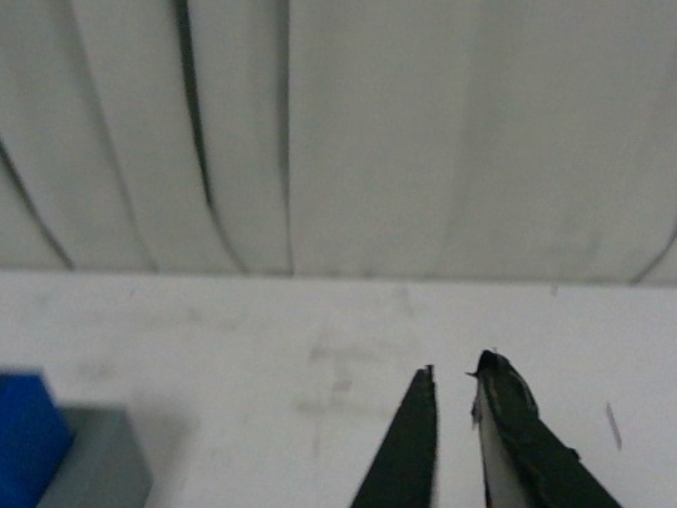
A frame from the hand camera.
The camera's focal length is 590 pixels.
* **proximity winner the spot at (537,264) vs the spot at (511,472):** the spot at (511,472)
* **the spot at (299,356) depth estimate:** 50 centimetres
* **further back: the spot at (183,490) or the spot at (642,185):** the spot at (642,185)
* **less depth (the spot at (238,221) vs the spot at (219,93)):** the spot at (219,93)
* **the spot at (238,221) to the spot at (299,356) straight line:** 13 centimetres
